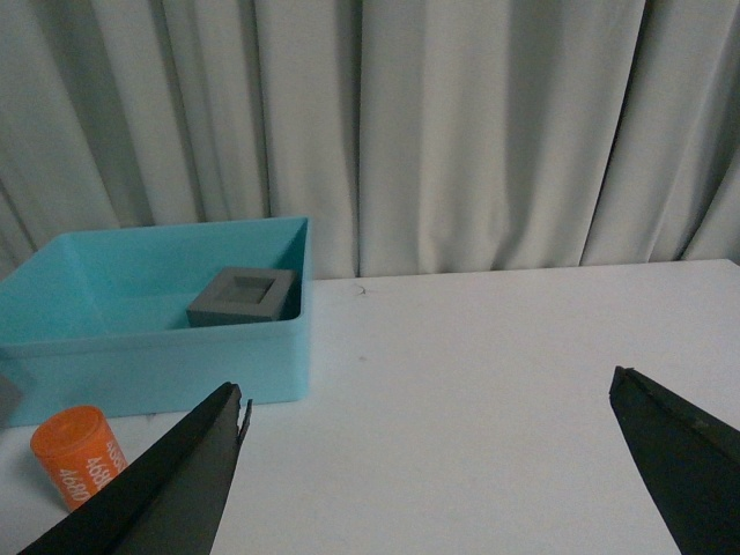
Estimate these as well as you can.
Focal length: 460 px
In the photo, does the orange cylinder appear to the left of the hand?
Answer: yes
Would you say the end effector should go up or down, in its camera view, to point directly at the orange cylinder?
Answer: down
how far forward must the claw go to be level with the orange cylinder
Use centimeters. Roughly is fine. Say it as you would aloud.
Answer: fourteen centimetres
